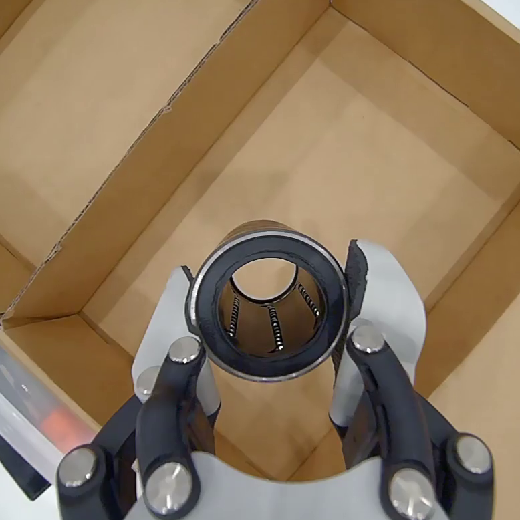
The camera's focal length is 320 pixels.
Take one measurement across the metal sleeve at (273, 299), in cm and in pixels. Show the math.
Physical size ≈ 5.0 cm
Endpoints: (231, 373), (309, 238)
Size in the image = √((309 - 231)² + (373 - 238)²) = 156 px
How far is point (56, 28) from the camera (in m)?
0.249
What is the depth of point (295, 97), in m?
0.237
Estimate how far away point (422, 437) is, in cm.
6.8
